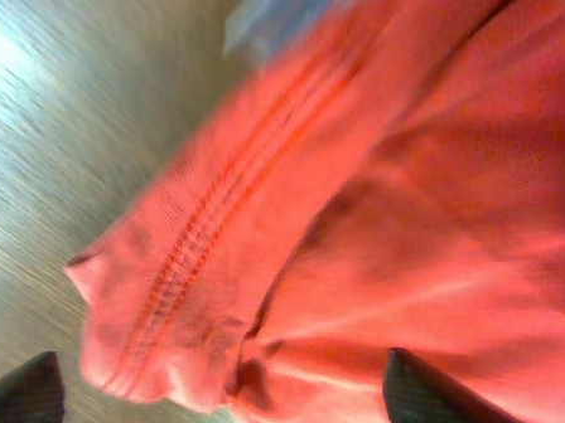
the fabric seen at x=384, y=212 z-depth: 11 cm
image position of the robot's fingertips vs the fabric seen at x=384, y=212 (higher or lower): lower
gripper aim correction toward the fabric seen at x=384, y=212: 4 cm right / 3 cm up
